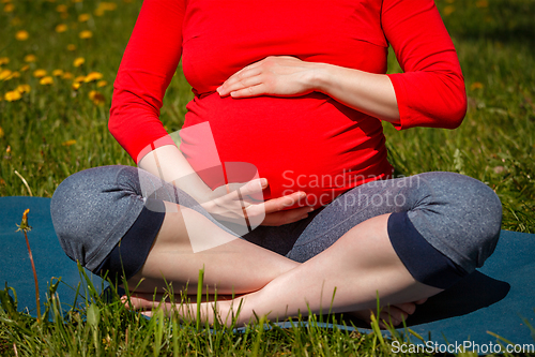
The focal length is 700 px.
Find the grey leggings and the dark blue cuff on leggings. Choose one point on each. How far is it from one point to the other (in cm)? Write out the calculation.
Grey leggings: pixel (417, 221), depth ~ 109.3 cm
Dark blue cuff on leggings: pixel (135, 243), depth ~ 112.6 cm
Offset across the image ~ 45.2 cm
Depth offset = 112.6 - 109.3 = 3.3 cm
Straight-line distance = sqrt(offset across the image**2 + depth offset**2) = sqrt(45.2**2 + 3.3**2) = 45.3 cm
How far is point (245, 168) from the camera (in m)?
1.213
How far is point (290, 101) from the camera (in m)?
1.203
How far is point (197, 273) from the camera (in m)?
1.166
